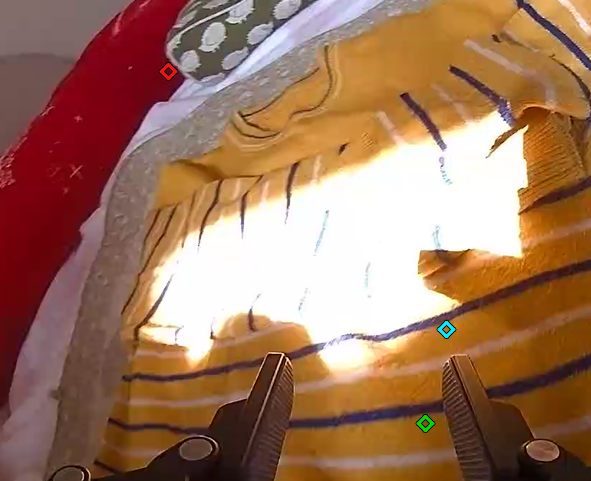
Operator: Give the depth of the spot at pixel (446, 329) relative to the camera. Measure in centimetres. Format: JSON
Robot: {"answer_cm": 18.3}
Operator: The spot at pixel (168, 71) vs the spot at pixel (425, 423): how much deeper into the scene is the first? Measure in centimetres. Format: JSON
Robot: {"answer_cm": 59.0}
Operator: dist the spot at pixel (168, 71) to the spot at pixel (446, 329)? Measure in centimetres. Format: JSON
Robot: {"answer_cm": 73.8}
